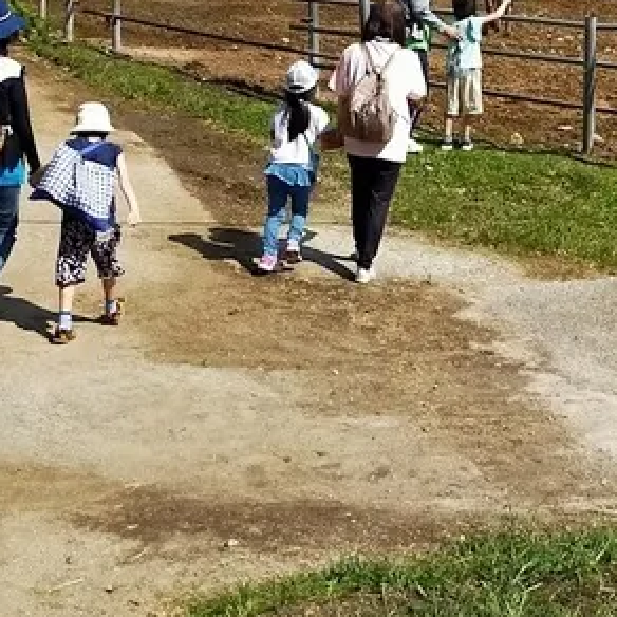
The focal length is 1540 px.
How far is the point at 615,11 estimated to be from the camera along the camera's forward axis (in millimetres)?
24429

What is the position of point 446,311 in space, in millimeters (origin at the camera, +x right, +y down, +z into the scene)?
(704, 16, 7794)

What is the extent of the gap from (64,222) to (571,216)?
150 inches

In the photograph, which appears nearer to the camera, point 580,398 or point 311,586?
point 311,586

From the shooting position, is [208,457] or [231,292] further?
[231,292]

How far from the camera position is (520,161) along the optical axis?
11063 mm

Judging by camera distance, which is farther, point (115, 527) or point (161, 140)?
point (161, 140)

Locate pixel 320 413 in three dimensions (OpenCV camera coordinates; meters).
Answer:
(0.05, 0.42, 6.23)

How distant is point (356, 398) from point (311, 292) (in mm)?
1673

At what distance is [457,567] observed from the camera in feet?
15.3

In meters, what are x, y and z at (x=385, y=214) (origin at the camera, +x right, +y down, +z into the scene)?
(0.41, -0.50, 8.19)

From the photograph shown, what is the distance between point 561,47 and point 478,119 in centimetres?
601

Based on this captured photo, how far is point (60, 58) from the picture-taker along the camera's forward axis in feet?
52.1

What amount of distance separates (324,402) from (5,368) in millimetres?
1367

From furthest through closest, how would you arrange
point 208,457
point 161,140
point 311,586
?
point 161,140
point 208,457
point 311,586

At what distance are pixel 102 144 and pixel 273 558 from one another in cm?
274

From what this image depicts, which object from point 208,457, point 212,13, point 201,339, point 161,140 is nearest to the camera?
point 208,457

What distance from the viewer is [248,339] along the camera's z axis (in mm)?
7183

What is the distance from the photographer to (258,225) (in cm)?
947

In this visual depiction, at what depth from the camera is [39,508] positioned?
521 centimetres

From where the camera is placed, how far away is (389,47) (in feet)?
26.0

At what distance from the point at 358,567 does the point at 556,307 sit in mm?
3442

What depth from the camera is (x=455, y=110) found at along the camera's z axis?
1171 centimetres
